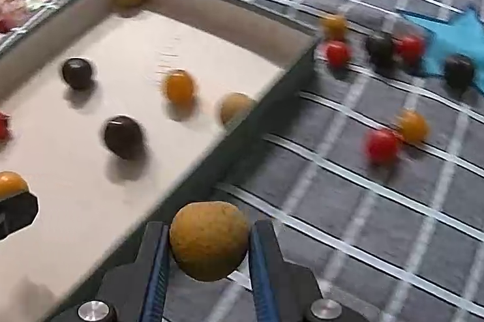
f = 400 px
Imagine wiping the image blank with a sideways stroke beginning at the left border. Does the blue star at (x=471, y=49) vanish ahead of the centre point?
No.
With only the camera's flash lighting them and equally reflective surfaces, which should I tell someone will look dimmer, the brownish-yellow round fruit at (x=211, y=240) or the blue star at (x=471, y=49)?
The blue star.
Moving the grey checked cloth at (x=445, y=276) away from the photo's centre by pulling: which side is the puller on, right or left?
Right.
